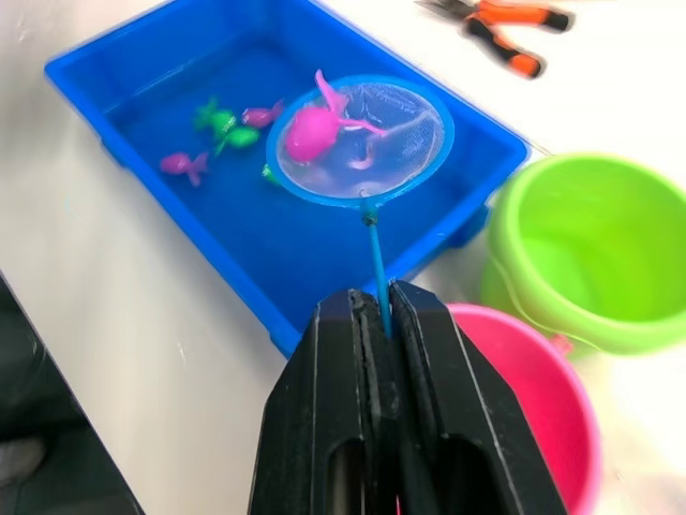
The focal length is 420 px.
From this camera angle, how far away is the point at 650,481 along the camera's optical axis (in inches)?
9.36

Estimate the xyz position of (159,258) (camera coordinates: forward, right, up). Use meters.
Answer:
(0.319, -0.137, -0.002)

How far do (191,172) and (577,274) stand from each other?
0.290 meters

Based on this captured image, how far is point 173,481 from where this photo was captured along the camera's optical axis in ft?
0.824

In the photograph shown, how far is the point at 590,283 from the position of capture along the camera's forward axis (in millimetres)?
277

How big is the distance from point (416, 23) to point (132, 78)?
0.300 meters

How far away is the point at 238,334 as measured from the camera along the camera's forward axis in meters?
0.290

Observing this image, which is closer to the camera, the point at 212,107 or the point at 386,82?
the point at 386,82

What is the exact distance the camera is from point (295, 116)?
0.184 m

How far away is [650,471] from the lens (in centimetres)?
24.0

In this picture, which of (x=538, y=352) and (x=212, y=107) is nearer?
(x=538, y=352)

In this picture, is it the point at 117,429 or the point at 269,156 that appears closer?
the point at 269,156

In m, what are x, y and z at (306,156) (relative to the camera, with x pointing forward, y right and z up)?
(0.176, -0.015, 0.042)

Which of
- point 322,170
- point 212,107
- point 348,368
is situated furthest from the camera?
point 212,107

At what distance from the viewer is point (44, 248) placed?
0.327 m

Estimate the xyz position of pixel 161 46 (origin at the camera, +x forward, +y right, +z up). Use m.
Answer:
(0.339, -0.146, 0.170)

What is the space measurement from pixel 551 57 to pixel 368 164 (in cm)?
37.2

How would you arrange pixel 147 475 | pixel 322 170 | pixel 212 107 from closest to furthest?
pixel 322 170 → pixel 147 475 → pixel 212 107

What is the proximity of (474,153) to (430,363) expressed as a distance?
0.846ft

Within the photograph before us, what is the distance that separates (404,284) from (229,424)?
0.215 m

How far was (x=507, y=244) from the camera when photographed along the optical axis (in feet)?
0.690

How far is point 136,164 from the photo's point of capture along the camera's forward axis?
0.263 m

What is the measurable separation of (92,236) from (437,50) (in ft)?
1.219
